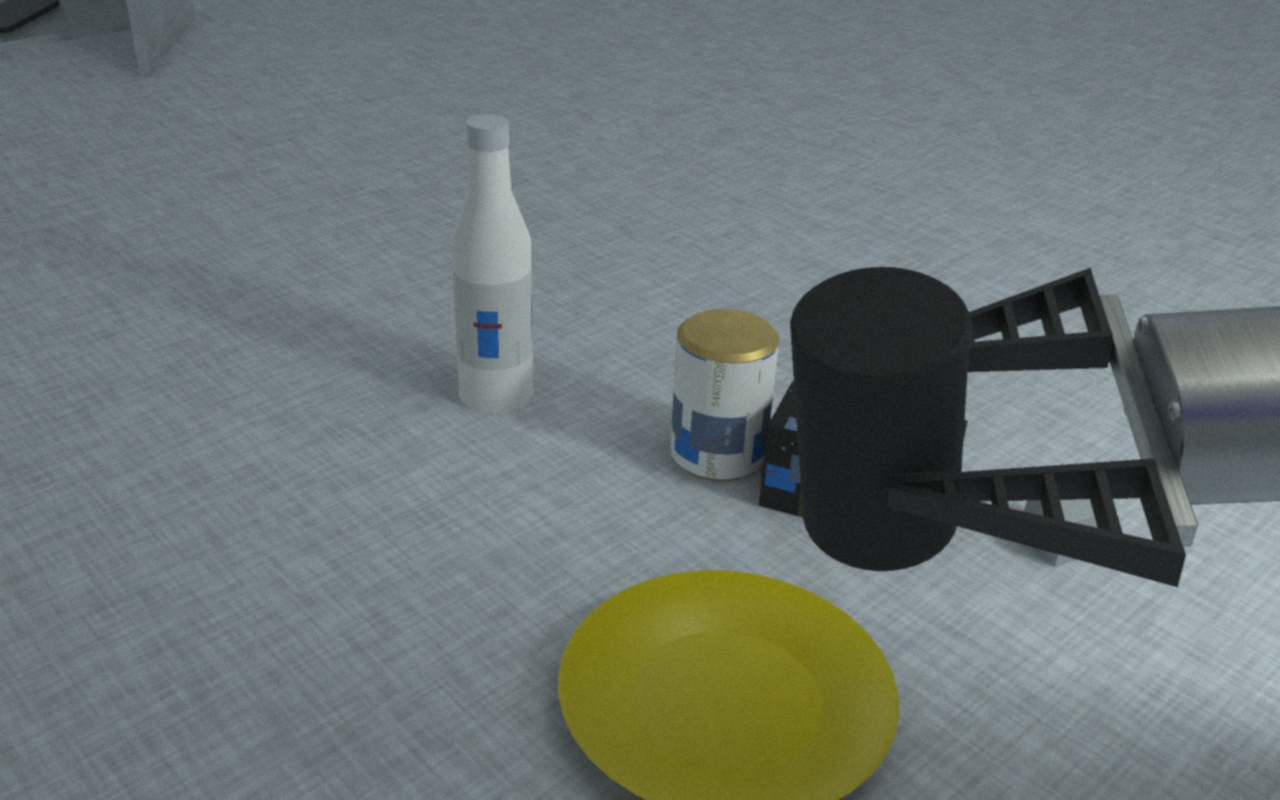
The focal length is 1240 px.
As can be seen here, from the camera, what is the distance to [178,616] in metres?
0.785

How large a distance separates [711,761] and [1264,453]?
44.3cm

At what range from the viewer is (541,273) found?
3.936 feet

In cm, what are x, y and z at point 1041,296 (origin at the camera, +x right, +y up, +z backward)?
(12.1, 3.1, -37.5)

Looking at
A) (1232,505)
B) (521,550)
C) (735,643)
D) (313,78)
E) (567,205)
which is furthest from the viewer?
(313,78)

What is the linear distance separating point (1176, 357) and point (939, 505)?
0.240 ft

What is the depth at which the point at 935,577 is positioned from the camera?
84.3 cm

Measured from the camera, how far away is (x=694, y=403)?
35.21 inches

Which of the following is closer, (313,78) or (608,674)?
(608,674)

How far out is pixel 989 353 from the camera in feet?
1.188

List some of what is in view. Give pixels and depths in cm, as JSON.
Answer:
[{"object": "bottle", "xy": [492, 278], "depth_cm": 92.8}, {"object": "can", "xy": [723, 393], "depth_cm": 88.0}]

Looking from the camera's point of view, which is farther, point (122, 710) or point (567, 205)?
point (567, 205)

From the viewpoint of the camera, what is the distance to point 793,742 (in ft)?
2.333

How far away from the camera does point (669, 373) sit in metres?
1.053

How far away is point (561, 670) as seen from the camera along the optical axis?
733mm

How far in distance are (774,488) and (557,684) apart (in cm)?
22.9

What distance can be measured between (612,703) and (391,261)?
0.619 m

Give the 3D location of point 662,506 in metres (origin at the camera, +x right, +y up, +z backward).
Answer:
(0.016, -0.077, -0.898)
